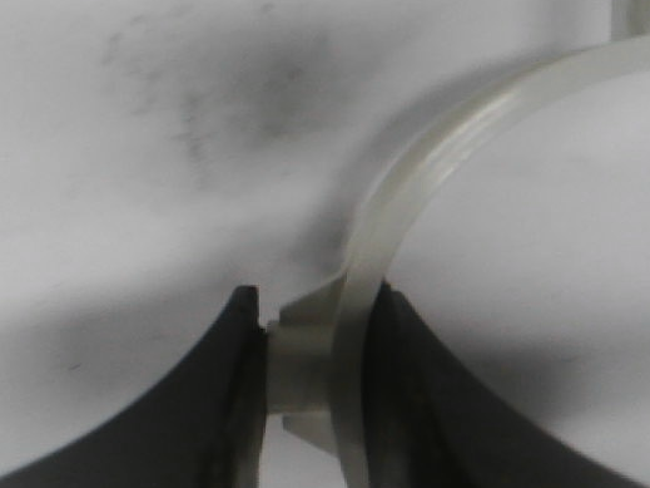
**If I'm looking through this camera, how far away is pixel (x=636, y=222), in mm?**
153 mm

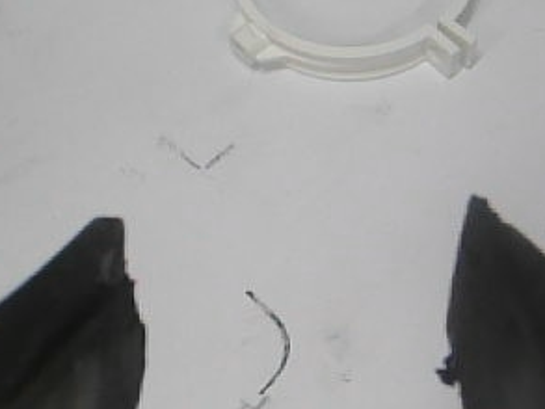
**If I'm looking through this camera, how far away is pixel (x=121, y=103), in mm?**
433 mm

